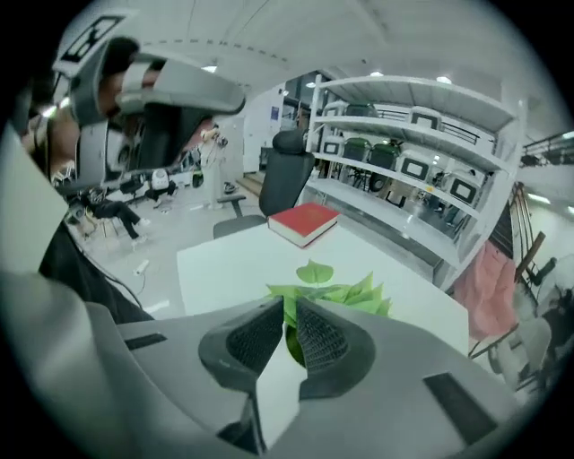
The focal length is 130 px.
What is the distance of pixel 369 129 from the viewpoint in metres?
1.199

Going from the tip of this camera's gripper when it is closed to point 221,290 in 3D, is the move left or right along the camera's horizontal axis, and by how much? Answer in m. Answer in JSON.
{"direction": "left", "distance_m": 0.155}

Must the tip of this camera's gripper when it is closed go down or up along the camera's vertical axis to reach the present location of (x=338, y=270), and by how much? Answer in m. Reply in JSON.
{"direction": "down", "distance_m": 0.062}

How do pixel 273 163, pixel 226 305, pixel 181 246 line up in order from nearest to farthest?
pixel 226 305 < pixel 273 163 < pixel 181 246

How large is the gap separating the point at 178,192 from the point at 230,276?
13.851 ft

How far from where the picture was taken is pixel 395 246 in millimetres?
1571

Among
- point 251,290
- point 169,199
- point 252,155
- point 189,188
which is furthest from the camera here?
point 252,155

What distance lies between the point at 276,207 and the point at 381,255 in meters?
0.768

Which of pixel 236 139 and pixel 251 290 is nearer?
pixel 251 290

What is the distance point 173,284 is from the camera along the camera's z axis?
1.127 m

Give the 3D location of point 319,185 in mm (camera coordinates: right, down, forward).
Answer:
(417, -619, 1740)

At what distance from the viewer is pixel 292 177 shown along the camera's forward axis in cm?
86.6

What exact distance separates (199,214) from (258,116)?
3673mm

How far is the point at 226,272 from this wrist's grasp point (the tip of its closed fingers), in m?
0.288

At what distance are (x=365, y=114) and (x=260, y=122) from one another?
3.945 metres

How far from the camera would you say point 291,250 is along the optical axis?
438mm

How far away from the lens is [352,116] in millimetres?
1029

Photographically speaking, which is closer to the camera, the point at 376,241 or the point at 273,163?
the point at 273,163

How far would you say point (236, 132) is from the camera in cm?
337.5

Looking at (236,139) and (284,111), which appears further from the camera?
(284,111)

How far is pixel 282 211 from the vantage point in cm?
97.1

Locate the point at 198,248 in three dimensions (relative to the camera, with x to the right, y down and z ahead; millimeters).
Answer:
(-296, 57, 398)

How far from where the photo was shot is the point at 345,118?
1094 mm

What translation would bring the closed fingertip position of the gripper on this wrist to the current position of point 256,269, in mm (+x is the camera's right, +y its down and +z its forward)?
(-82, 52, 254)

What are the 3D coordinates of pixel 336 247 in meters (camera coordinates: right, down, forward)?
(0.172, 0.059, 0.468)

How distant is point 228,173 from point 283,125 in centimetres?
291.0

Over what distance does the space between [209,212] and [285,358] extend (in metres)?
2.694
